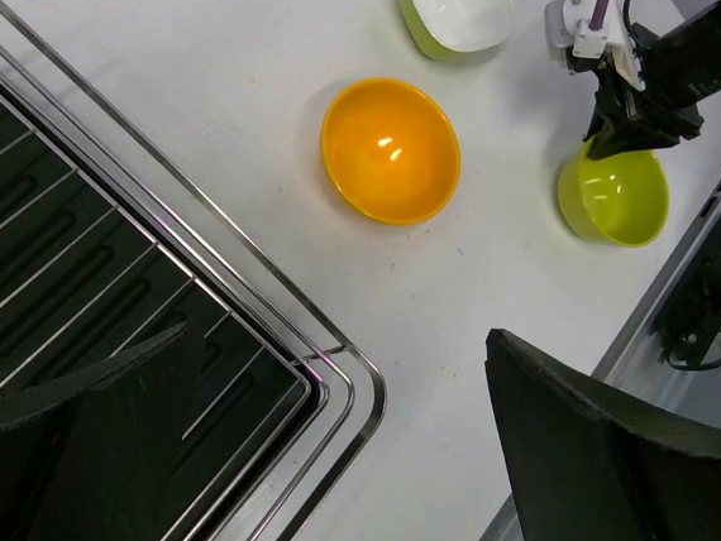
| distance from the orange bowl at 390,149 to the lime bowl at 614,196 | 25.6 cm |
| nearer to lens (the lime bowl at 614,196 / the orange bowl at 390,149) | the orange bowl |
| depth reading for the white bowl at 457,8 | 47.5 cm |
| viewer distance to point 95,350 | 30.0 cm |
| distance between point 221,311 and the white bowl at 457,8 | 36.6 cm |
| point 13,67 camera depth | 32.9 cm |
